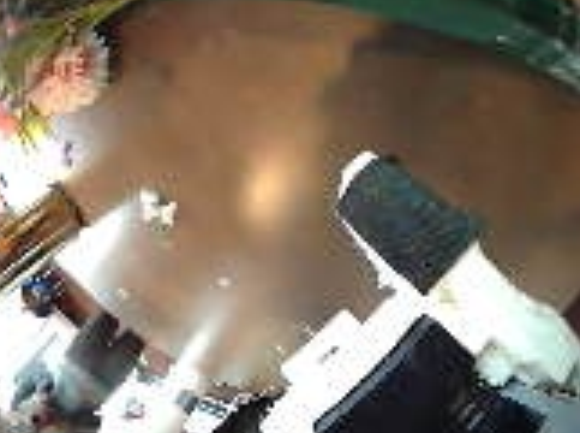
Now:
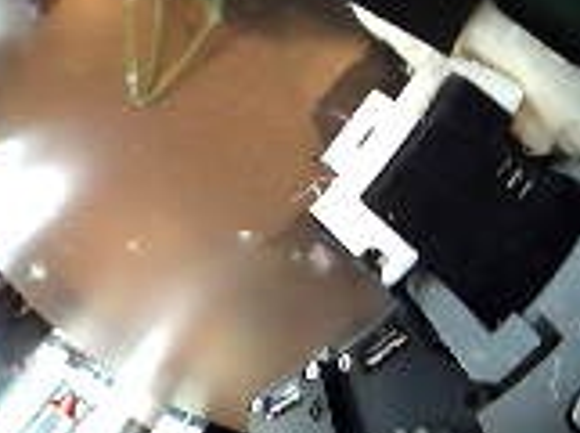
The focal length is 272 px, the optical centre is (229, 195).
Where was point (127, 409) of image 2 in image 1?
[182, 383]
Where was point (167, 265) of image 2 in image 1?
[183, 283]
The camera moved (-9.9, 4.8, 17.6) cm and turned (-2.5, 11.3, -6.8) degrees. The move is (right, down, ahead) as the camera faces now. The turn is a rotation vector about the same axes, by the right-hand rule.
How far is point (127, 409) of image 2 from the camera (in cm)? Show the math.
Same point in image 1: (182, 383)
Lens distortion: too large to triangulate
Estimated depth ≈ 32.0 cm
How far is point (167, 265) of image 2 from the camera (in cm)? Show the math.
Same point in image 1: (183, 283)
Lens distortion: small
Corrected for the turn = (183, 283) rotated by (2.5, -11.3, 6.8) degrees = (116, 265)
Shift in x = 116 - 167 = -51 px
Pixels from centre = 116 - 229 = -113 px
Depth = (focal length · move right - pixels from centre · move ahead) / shift = (272 · (-9.9) - (-113) · 17.6) / (-51) = (-2692.8 - (-1988.8)) / (-51) = -704 / (-51) = 13.8 cm
